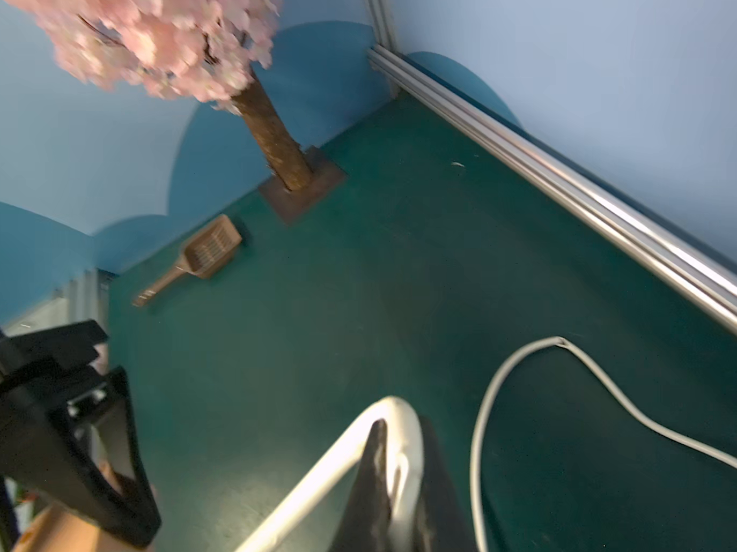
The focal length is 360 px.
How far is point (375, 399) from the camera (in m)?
0.452
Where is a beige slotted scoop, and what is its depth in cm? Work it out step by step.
Position in the image: (207, 251)
Edges: (140, 306), (235, 228)
Size in pixels = sqrt((235 - 140)^2 + (306 - 228)^2) = 123 px
Actual size: about 21.3 cm
Depth = focal length * actual size / size in pixels = 360 * 21.3 / 123 = 62.3 cm
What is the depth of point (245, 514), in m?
0.416
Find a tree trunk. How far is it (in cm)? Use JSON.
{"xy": [282, 152], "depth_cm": 64.0}
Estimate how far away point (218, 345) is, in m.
0.560
